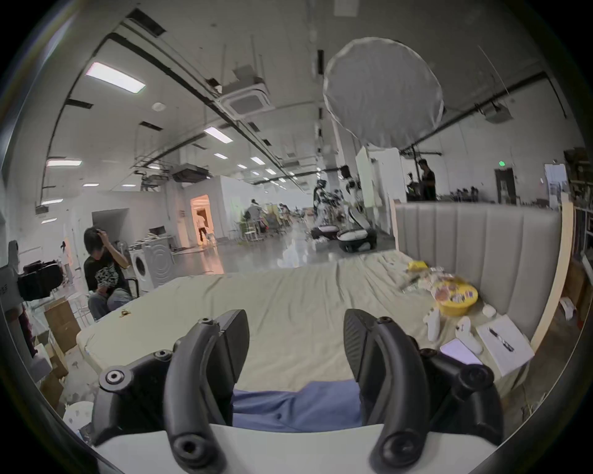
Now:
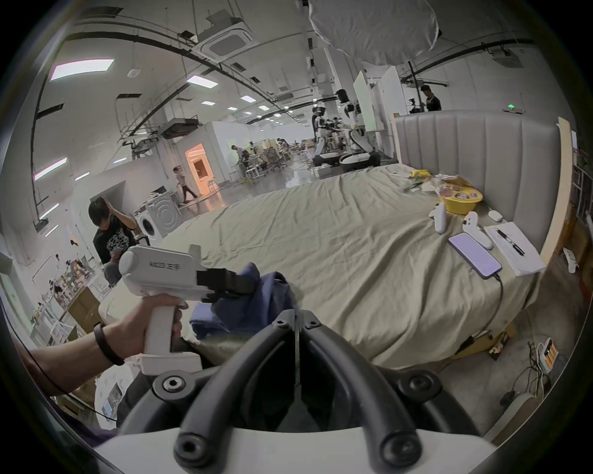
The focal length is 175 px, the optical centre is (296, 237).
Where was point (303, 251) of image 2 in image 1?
[294, 356]
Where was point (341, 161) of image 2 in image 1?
[338, 237]
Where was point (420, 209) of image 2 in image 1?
[415, 313]
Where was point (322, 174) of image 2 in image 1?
[319, 248]
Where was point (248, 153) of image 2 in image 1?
[250, 214]
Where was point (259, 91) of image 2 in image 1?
[268, 154]
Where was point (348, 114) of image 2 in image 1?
[349, 190]
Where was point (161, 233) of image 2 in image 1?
[152, 277]
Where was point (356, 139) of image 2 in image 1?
[354, 216]
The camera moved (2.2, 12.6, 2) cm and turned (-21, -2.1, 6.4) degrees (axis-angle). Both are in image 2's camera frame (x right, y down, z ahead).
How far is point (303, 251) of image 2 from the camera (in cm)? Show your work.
In image 1: (294, 356)
Lens distortion: too large to triangulate
Estimated depth ≈ 51.4 cm
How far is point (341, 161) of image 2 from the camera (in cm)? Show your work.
In image 1: (338, 237)
Lens distortion: too large to triangulate
Estimated depth ≈ 293.2 cm
